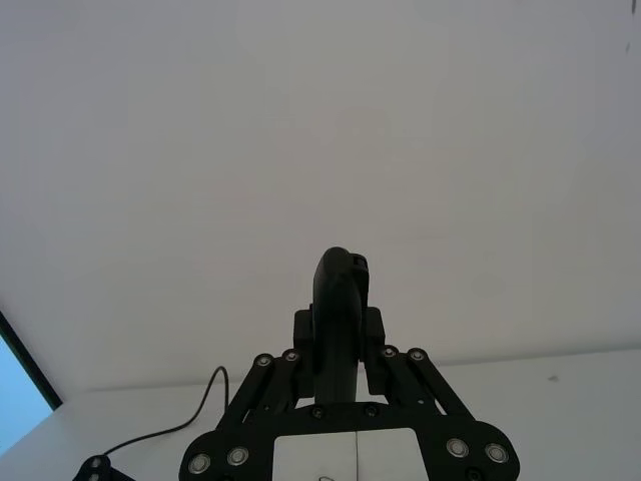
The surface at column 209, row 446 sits 10.2 centimetres from the camera.
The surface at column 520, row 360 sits 43.5 centimetres from the camera.
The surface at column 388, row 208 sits 43.7 centimetres from the camera.
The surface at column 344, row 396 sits 15.8 centimetres from the camera.
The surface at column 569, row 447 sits 31.9 centimetres from the camera.
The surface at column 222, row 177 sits 47.0 centimetres from the camera.
